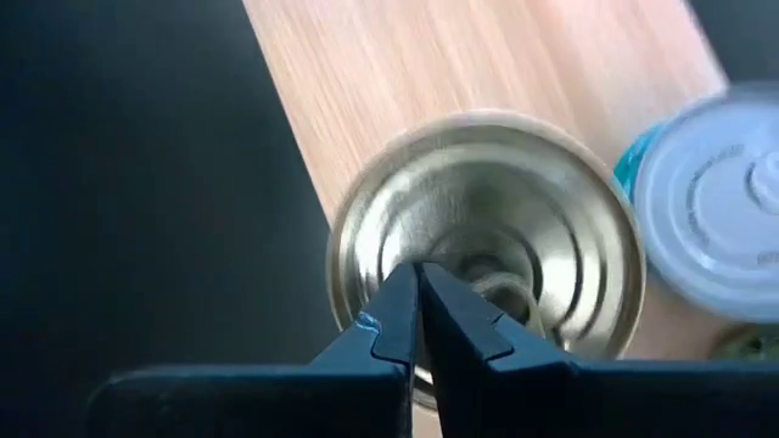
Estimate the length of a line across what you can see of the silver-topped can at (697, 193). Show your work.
Physical span: about 7.5 cm
Edge pixels: (697, 106), (697, 303)
Span in pixels = 303 - 106 = 197 px
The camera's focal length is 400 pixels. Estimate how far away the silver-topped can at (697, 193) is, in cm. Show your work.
Distance from the camera = focal length * physical span / span in pixels = 400 * 7.5 / 197 = 15.2 cm
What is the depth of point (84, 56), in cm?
28.0
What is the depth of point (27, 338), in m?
0.282
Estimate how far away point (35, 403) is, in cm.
27.9
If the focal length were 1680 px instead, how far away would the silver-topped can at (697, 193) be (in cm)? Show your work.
Distance from the camera = focal length * physical span / span in pixels = 1680 * 7.5 / 197 = 64.0 cm
